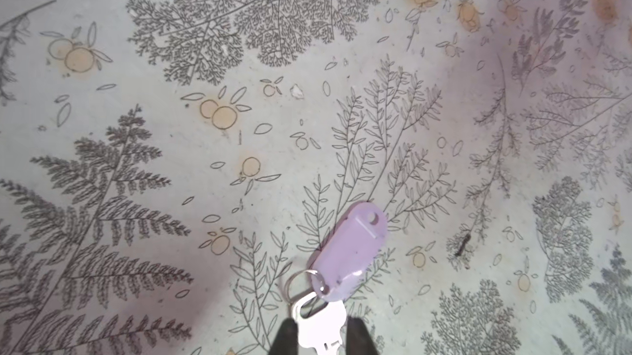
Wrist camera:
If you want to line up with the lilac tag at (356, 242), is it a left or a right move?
Confirmed: right.
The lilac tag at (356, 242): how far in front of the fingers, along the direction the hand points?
Still 60 mm.
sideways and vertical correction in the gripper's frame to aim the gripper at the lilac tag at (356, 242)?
It's 17 mm to the right and 20 mm down.
